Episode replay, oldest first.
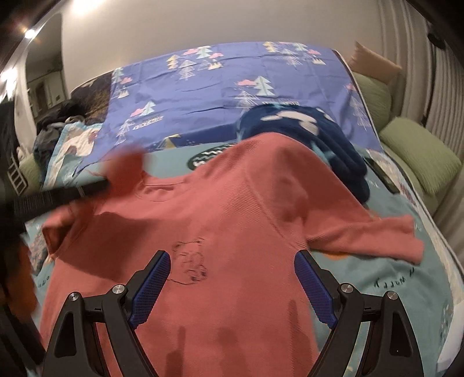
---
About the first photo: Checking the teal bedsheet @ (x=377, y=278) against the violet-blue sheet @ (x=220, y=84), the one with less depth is the teal bedsheet.
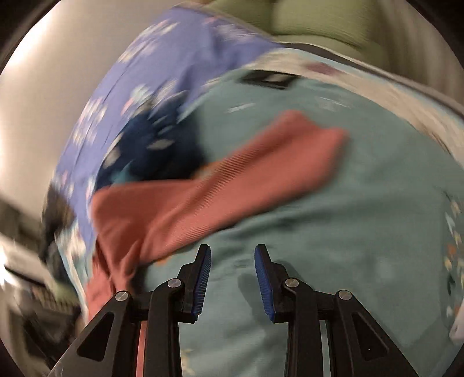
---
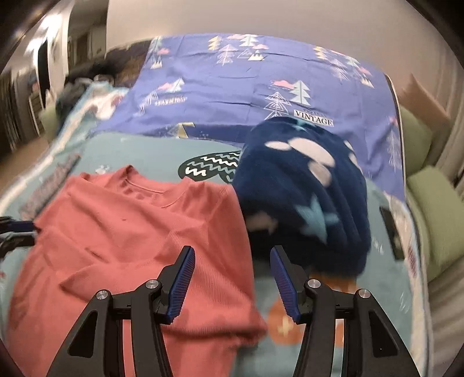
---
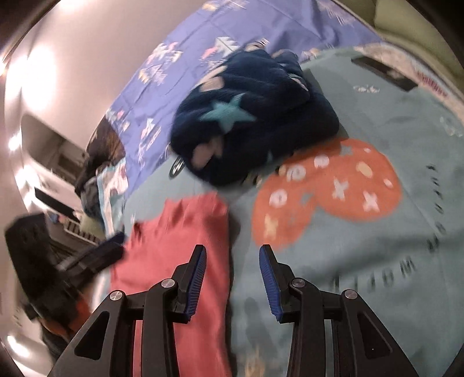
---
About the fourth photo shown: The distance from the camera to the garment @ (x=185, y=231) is 22cm.
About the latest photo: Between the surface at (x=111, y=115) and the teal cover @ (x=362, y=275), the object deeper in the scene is the surface at (x=111, y=115).
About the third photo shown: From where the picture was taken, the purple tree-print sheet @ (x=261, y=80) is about 64cm away.
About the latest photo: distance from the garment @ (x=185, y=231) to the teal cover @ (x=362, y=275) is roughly 20cm
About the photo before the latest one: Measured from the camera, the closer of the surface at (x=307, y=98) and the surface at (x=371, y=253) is the surface at (x=371, y=253).
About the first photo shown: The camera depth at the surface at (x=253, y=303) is 14cm.
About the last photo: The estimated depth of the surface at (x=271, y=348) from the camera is 11cm.
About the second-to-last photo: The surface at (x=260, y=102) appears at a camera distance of 60cm.
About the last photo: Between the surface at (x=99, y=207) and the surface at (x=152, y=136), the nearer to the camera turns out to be the surface at (x=152, y=136).
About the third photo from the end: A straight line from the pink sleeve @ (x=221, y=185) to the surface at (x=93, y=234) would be 91cm long.
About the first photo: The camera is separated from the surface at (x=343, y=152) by 22cm.
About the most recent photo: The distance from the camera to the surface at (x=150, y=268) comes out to 25cm.
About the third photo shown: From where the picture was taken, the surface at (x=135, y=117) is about 64cm away.
